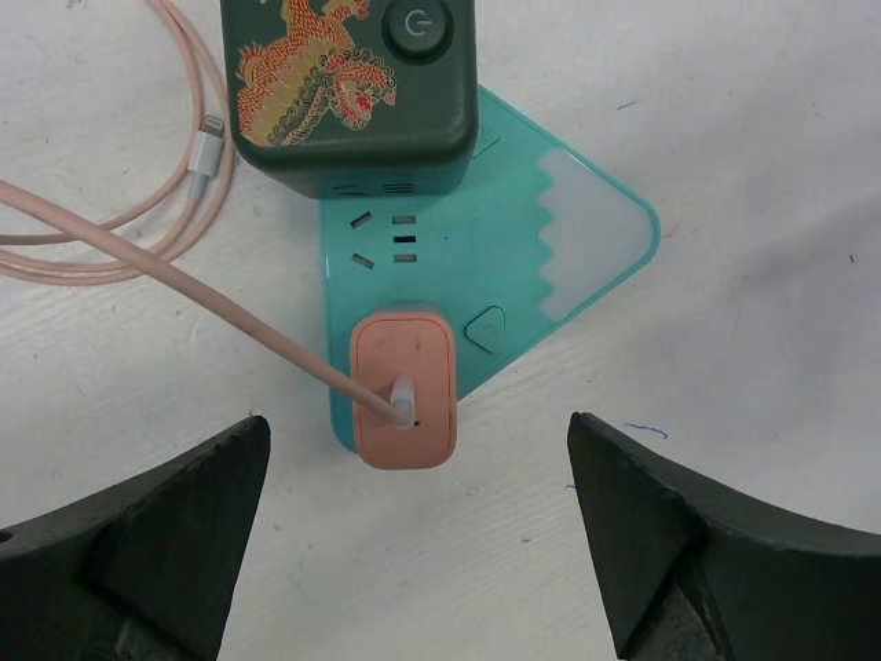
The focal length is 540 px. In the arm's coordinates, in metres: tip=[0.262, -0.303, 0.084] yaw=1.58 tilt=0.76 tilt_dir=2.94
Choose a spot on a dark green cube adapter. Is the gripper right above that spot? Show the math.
Dark green cube adapter: at (353, 92)
Going straight down, the gripper lands at: (419, 423)
Offset right in the image ≈ -0.018 m
Offset up in the image ≈ 0.080 m
Image right, in the arm's axes = (cos(yaw), sin(yaw)) = (cos(1.58), sin(1.58)) = (-0.009, 1.000)
Image up, in the arm's axes = (-sin(yaw), cos(yaw)) = (-1.000, -0.009)
Move = offset right · image right + offset up · image up = -0.018 · (-0.009, 1.000) + 0.080 · (-1.000, -0.009) = (-0.080, -0.019) m
Goal = tip + move = (0.262, -0.303) + (-0.080, -0.019) = (0.182, -0.322) m
Length of the move = √((-0.080)² + (-0.019)²) = 0.082 m
Lined up (within 0.02 m)? 0.082 ≥ 0.02, so no
